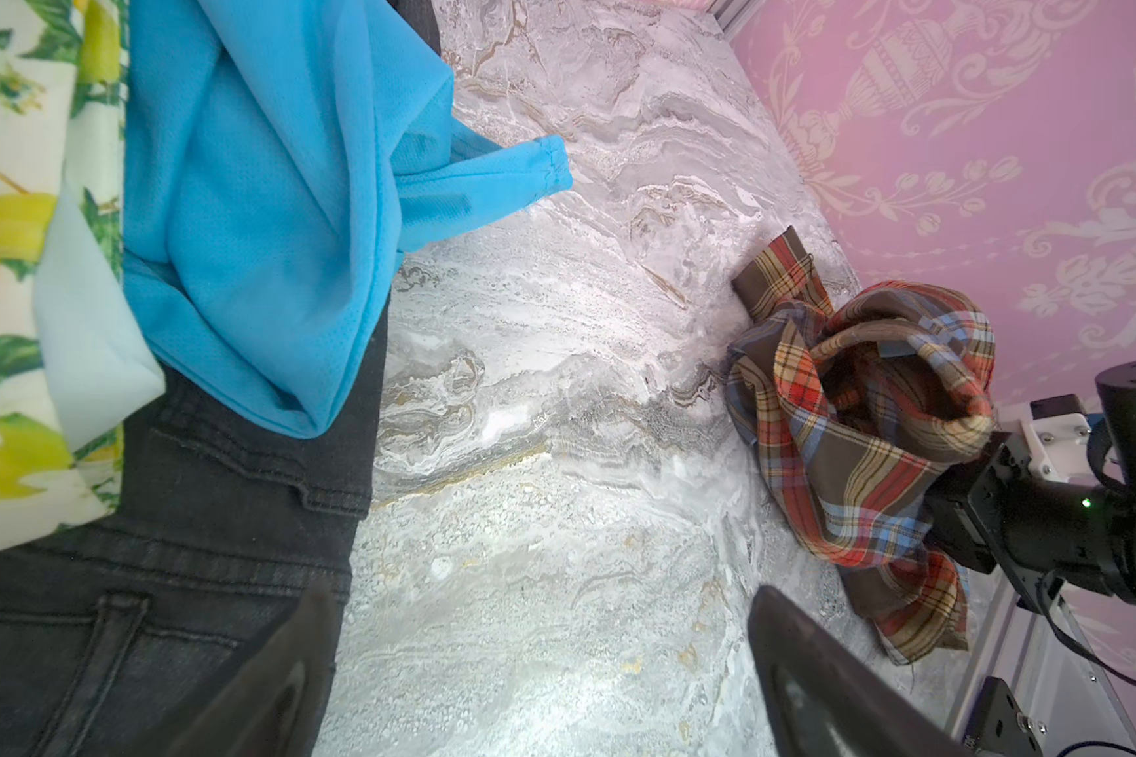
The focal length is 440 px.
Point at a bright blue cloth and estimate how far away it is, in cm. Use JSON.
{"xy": [303, 160], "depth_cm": 12.7}
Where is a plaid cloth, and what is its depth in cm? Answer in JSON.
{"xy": [857, 401], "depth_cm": 32.6}
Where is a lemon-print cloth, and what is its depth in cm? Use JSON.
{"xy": [19, 37], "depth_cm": 10.1}
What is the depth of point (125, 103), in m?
0.12
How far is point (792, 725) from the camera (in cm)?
8.1
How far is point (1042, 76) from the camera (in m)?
0.42
